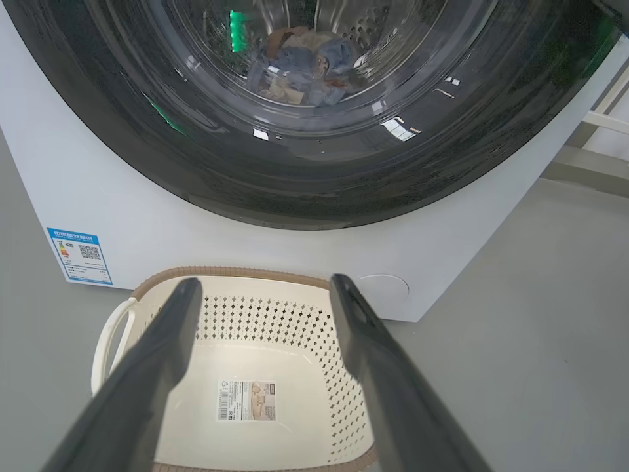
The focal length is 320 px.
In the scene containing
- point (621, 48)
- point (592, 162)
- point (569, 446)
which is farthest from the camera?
point (592, 162)

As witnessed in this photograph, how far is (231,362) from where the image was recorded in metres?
0.44

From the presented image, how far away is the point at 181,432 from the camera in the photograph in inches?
14.34

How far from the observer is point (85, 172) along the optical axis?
12.11 inches

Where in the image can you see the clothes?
(303, 66)

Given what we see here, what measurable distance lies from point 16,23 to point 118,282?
34.7cm

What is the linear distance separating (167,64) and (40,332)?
0.41 metres

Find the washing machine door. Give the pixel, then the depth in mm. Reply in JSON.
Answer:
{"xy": [152, 164], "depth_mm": 277}

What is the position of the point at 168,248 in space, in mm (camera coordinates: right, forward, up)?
(-190, 397, -16)

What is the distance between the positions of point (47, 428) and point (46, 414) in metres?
0.02

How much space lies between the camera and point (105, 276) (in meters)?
0.43

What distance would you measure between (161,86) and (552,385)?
0.70m

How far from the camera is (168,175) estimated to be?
0.941ft

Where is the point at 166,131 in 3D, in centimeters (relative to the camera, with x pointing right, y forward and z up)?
(-12.9, 26.5, 9.2)

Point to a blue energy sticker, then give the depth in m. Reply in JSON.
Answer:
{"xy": [80, 254], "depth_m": 0.398}

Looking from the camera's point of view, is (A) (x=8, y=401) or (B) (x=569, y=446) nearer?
(A) (x=8, y=401)

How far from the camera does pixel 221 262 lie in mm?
424

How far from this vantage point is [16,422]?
32.2 centimetres

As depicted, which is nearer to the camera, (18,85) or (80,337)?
(18,85)

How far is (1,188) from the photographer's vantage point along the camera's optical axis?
21.54 inches
